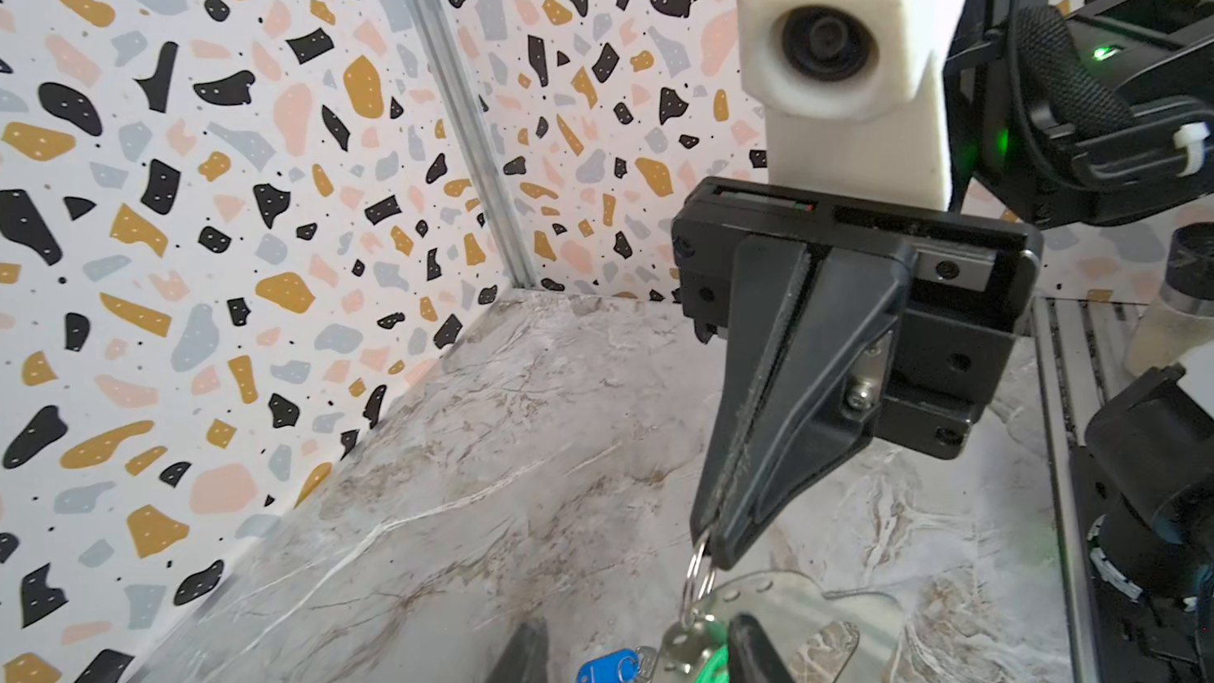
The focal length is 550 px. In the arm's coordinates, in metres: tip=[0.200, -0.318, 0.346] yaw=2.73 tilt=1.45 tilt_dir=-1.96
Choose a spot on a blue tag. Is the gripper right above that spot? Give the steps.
Blue tag: pixel (606, 669)
Spot straight below the gripper: below the picture
Gap right in the picture ≈ -0.078 m
Gap up in the picture ≈ 0.167 m
Picture right, in the arm's axes = (cos(yaw), sin(yaw)) = (cos(2.73), sin(2.73)) = (-0.916, 0.400)
Picture up, in the arm's axes = (-sin(yaw), cos(yaw)) = (-0.400, -0.916)
Move = gap right × picture right + gap up × picture up = -0.078 × (-0.916, 0.400) + 0.167 × (-0.400, -0.916) = (0.005, -0.184) m
Goal = tip + move = (0.200, -0.318) + (0.005, -0.184) = (0.205, -0.502) m
Length of the move = √(0.005² + (-0.184)²) = 0.184 m
Lined up (within 0.02 m)? 0.184 ≥ 0.02, so no
